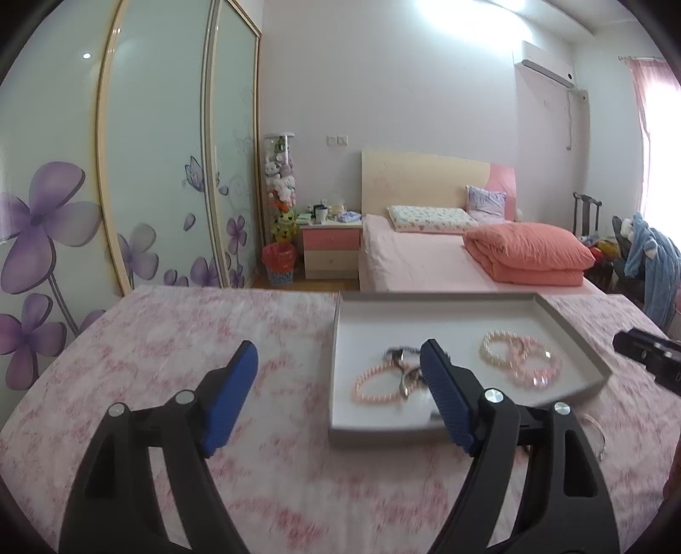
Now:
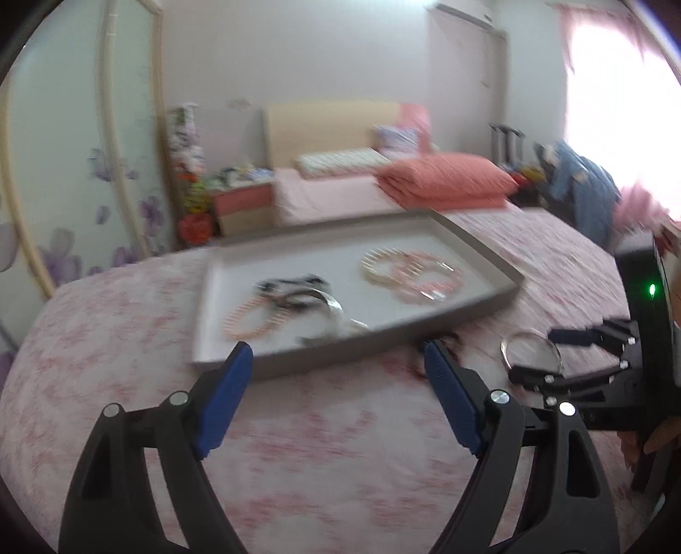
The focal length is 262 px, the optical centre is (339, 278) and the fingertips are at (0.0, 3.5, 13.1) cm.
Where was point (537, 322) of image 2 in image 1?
[612, 411]
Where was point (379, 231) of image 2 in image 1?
[489, 309]
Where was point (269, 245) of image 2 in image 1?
[389, 308]
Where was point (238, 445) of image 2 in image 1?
[362, 504]
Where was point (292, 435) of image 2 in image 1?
[415, 500]
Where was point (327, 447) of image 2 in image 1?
[443, 511]
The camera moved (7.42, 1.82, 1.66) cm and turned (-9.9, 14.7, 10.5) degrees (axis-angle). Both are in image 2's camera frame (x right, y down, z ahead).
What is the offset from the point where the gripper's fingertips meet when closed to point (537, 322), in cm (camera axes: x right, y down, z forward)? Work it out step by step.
In image 1: (612, 411)
Lens distortion: too large to triangulate
Depth ≈ 22.1 cm
Right of the camera ≈ 21.4 cm
Down from the camera ≈ 4.8 cm
From the fingertips = (right, down, depth) − fingertips = (21.4, 4.8, 22.1) − (0.0, 3.5, 13.1) = (21.4, 1.3, 9.0) cm
Would closing now pinch that exact spot? no
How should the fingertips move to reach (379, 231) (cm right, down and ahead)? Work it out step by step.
In image 1: (489, 309)
Lens distortion: too large to triangulate
Depth ≈ 37.2 cm
Right of the camera = (x − centre x) × depth ÷ focal length = (379 − 339) × 37.2 ÷ 262 = 5.7 cm
Down from the camera = (y − centre y) × depth ÷ focal length = (231 − 278) × 37.2 ÷ 262 = -6.7 cm
From the fingertips = (right, down, depth) − fingertips = (5.7, -6.7, 37.2) − (0.0, 3.5, 13.1) = (5.7, -10.2, 24.1) cm
Would closing now pinch that exact spot? no
